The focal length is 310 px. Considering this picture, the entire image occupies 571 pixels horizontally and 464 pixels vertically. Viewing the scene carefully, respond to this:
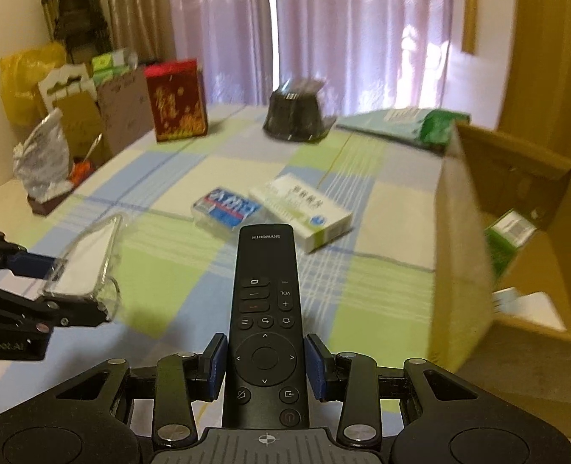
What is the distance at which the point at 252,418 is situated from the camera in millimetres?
105

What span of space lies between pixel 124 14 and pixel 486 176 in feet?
6.757

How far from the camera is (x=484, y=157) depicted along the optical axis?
367 millimetres

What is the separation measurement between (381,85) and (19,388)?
1.602 meters

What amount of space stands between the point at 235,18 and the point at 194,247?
1.454 m

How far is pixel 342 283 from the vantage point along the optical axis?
1.035ft

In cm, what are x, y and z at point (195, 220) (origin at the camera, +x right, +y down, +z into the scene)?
(-11.2, -1.6, 38.5)

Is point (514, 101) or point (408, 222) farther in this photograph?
point (514, 101)

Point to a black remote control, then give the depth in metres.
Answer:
[265, 311], 0.152 metres

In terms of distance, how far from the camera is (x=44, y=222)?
1.361 ft

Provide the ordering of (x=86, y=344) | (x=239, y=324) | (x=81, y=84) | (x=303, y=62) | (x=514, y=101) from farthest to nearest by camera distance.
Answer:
(x=303, y=62) → (x=81, y=84) → (x=514, y=101) → (x=86, y=344) → (x=239, y=324)

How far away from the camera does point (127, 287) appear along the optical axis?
312 mm

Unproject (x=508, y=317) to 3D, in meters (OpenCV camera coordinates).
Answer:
(0.112, 0.039, 0.125)

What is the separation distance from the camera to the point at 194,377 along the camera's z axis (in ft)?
0.293

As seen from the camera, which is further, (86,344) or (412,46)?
(412,46)

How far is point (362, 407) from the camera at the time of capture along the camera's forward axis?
0.210 feet

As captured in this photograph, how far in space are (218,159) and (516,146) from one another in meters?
0.469

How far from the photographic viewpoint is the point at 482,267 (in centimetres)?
16.2
